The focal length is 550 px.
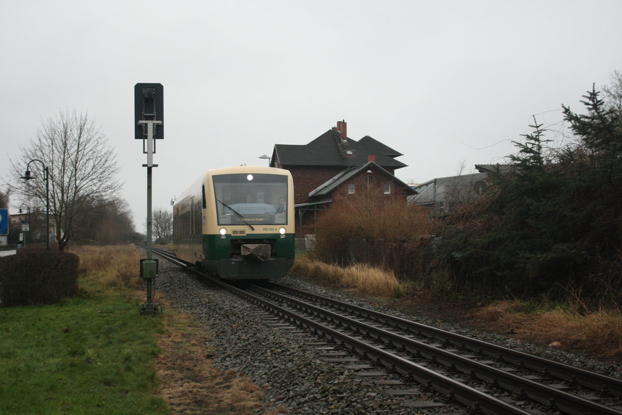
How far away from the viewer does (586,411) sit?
461cm

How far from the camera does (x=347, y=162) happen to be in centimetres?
5959

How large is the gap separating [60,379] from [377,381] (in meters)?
3.47

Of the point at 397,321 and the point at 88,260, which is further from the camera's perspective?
the point at 88,260

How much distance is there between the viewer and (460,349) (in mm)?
7309

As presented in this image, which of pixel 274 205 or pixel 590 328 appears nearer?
pixel 590 328

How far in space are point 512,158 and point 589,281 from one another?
10.4ft

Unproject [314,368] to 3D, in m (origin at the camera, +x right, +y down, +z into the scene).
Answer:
(0.04, 1.85, 6.34)

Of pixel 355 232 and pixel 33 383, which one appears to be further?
pixel 355 232

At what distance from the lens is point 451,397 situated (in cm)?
511

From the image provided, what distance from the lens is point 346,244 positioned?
2028 centimetres

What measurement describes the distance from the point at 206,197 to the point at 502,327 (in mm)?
8716

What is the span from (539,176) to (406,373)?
19.1ft

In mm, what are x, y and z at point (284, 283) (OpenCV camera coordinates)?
(-833, 2417, 17547)

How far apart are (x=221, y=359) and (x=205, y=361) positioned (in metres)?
0.23

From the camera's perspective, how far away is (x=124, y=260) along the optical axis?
23.6 m

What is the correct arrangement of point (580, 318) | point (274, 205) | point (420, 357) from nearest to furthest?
point (420, 357), point (580, 318), point (274, 205)

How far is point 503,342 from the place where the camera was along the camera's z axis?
7805 millimetres

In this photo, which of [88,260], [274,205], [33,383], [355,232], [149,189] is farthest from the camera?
[88,260]

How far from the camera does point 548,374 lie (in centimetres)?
588

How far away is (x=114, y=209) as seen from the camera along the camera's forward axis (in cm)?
4547

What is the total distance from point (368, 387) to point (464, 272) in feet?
23.4

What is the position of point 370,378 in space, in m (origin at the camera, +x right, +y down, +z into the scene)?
(0.64, 1.84, 5.91)
